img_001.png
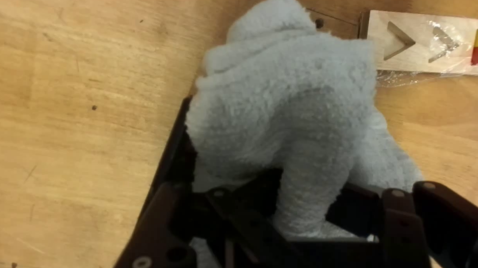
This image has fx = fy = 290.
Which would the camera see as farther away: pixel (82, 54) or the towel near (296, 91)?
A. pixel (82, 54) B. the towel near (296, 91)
A.
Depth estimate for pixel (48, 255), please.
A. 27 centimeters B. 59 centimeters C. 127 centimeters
A.
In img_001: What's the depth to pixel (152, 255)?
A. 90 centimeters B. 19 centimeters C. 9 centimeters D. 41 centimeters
C.
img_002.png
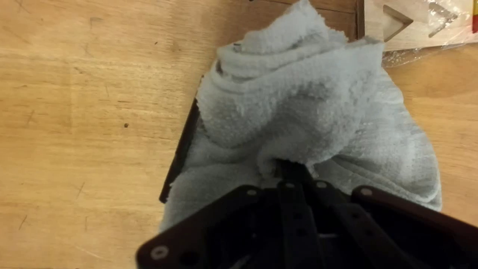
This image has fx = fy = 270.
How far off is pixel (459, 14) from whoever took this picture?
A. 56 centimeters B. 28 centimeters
B.
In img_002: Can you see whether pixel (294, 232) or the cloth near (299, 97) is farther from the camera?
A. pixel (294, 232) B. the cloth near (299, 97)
B.
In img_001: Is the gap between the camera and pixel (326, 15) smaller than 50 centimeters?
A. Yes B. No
A.
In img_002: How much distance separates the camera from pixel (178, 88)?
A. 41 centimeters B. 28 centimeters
B.
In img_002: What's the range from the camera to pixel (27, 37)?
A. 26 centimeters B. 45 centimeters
A.
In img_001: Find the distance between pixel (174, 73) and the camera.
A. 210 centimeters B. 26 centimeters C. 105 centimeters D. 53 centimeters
B.
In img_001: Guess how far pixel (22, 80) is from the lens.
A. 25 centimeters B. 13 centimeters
A.
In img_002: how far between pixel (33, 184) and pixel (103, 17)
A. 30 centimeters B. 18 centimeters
B.
